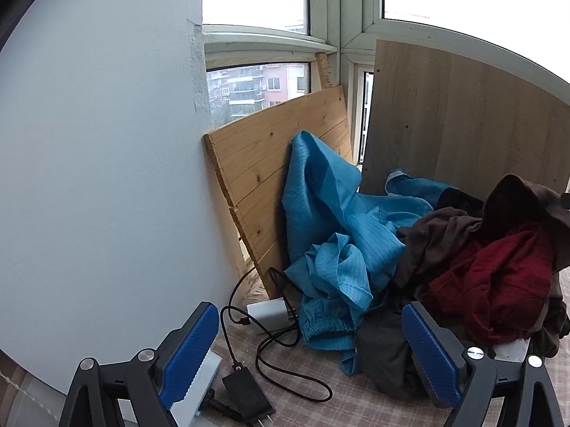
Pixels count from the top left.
What's the range from the camera to the white adapter (cm)? Reply in plain English.
=> By my estimate, the white adapter is 30.6 cm from the camera.
10 cm: is the white adapter wider than that?
=> No
If you stretched a string from the blue garment at (345, 249) straight to the black plug at (249, 400), how long would it be (cm)? Reply in plain English.
=> Straight-line distance, the blue garment at (345, 249) to the black plug at (249, 400): 20.9 cm.
